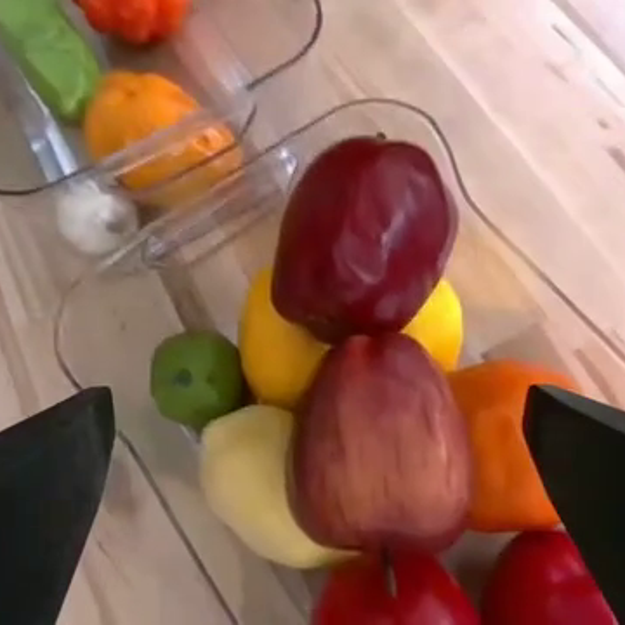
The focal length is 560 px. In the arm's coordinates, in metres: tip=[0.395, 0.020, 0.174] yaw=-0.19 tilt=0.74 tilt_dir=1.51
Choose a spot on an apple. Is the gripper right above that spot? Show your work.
Apple: at (379, 471)
Where the gripper would land: (336, 458)
Error right in the image ≈ 0.013 m
Error up in the image ≈ -0.005 m
Image right, in the arm's axes = (cos(yaw), sin(yaw)) = (cos(-0.19), sin(-0.19)) = (0.982, -0.189)
Image up, in the arm's axes = (-sin(yaw), cos(yaw)) = (0.189, 0.982)
Move = error right × image right + error up × image up = 0.013 × (0.982, -0.189) + (-0.005) × (0.189, 0.982) = (0.012, -0.007) m
Target = tip + move = (0.395, 0.020) + (0.012, -0.007) = (0.407, 0.013) m
Distance to move = √(0.012² + (-0.007)²) = 0.014 m
Lined up (within 0.02 m)? 0.014 < 0.02, so yes
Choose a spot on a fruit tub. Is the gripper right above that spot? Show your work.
Fruit tub: at (167, 287)
Where the gripper would land: (336, 458)
Error right in the image ≈ -0.095 m
Error up in the image ≈ 0.111 m
Image right, in the arm's axes = (cos(yaw), sin(yaw)) = (cos(-0.19), sin(-0.19)) = (0.982, -0.189)
Image up, in the arm's axes = (-sin(yaw), cos(yaw)) = (0.189, 0.982)
Move = error right × image right + error up × image up = -0.095 × (0.982, -0.189) + 0.111 × (0.189, 0.982) = (-0.072, 0.127) m
Target = tip + move = (0.395, 0.020) + (-0.072, 0.127) = (0.323, 0.147) m
Distance to move = √((-0.072)² + 0.127²) = 0.146 m
Lined up (within 0.02 m)? 0.146 ≥ 0.02, so no
